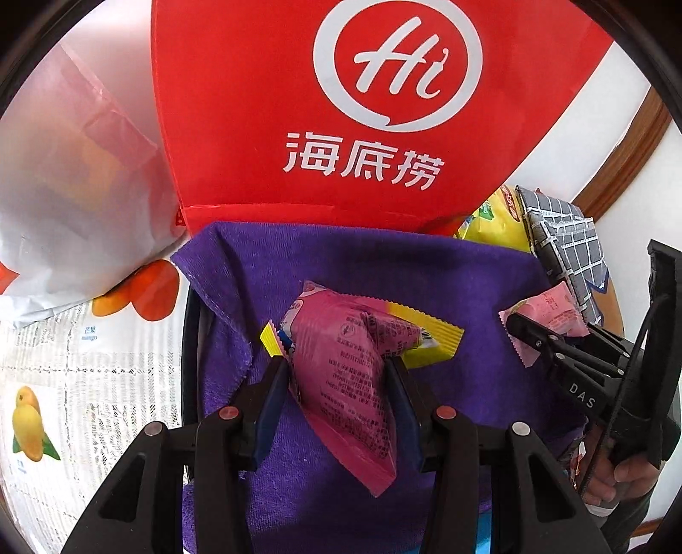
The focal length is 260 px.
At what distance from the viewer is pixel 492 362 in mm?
193

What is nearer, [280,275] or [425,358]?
[425,358]

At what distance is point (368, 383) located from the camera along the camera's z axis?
94 millimetres

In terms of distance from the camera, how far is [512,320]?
0.173 metres

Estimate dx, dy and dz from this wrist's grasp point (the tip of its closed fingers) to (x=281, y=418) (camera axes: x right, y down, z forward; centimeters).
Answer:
(-3.2, 3.8, 1.1)

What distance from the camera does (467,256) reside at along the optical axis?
0.211 meters

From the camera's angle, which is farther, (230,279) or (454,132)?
(230,279)

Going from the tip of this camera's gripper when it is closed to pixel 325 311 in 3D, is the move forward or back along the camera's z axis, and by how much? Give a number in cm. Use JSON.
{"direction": "back", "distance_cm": 1.9}

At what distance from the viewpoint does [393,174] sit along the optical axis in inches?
5.73

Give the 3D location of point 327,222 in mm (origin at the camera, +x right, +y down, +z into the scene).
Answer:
(-6, -51, 176)

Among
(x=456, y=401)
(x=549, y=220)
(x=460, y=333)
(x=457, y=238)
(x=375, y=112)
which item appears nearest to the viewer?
(x=375, y=112)

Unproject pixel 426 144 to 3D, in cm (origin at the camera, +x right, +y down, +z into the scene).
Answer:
(5.2, -8.7, 12.6)

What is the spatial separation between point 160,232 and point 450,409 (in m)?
0.207

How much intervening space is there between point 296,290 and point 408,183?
0.104 m

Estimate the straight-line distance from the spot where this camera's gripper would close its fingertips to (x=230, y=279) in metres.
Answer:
0.083

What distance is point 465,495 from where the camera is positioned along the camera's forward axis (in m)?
0.041

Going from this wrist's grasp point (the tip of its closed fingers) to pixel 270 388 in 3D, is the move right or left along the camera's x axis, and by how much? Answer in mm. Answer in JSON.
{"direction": "left", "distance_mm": 23}

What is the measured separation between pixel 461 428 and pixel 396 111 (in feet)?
0.458

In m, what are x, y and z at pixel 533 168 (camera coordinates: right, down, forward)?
(0.318, -0.205, 0.295)

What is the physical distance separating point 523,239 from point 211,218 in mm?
327

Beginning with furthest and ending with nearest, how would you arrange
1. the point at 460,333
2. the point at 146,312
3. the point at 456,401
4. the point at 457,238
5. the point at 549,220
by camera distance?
the point at 549,220, the point at 457,238, the point at 456,401, the point at 146,312, the point at 460,333

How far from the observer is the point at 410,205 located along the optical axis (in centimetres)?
17.0

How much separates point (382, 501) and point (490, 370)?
138mm

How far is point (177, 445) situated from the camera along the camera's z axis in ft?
0.197

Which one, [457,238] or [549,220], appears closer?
[457,238]

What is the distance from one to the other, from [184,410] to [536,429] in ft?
0.937

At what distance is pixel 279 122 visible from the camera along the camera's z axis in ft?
0.347
